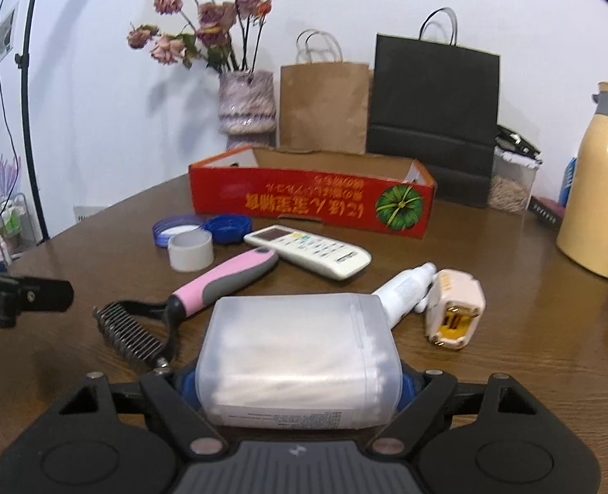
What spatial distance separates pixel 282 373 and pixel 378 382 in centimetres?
3.3

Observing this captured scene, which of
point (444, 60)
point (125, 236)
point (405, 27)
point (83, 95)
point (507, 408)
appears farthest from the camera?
point (83, 95)

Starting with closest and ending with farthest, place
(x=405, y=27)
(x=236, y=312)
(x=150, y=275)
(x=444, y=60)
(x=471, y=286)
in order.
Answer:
(x=236, y=312)
(x=471, y=286)
(x=150, y=275)
(x=444, y=60)
(x=405, y=27)

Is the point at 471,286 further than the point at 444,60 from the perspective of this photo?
No

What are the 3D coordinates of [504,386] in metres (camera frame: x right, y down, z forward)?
(0.062, 0.040, 0.073)

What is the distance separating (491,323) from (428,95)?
0.460m

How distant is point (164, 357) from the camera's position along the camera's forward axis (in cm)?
16.1

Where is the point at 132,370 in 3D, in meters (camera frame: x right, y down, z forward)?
(-0.108, 0.075, 0.161)

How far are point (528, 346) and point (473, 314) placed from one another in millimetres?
78

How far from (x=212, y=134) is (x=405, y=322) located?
0.742 metres

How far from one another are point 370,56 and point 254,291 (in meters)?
0.611

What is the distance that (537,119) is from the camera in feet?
1.707

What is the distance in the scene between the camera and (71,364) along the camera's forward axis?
16.0cm

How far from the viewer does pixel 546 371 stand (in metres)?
0.165

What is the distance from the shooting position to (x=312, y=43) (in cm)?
61.2

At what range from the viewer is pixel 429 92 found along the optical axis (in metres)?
0.500

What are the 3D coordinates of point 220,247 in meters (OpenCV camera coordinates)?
(-0.090, 0.000, 0.326)

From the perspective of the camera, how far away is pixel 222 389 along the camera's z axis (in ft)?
0.311

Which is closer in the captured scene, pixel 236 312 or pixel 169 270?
pixel 236 312

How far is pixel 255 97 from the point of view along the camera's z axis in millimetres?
599

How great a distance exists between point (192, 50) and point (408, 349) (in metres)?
0.696

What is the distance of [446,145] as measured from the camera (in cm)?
52.6

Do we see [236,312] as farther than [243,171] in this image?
No
